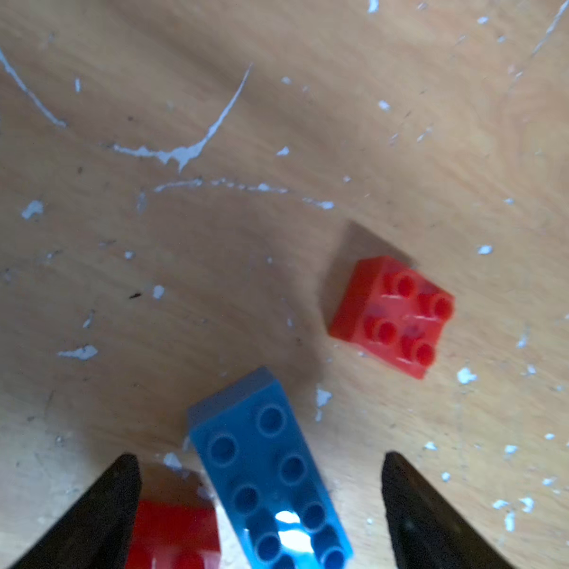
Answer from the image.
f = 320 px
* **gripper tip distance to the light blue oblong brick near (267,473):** 0.5 centimeters.
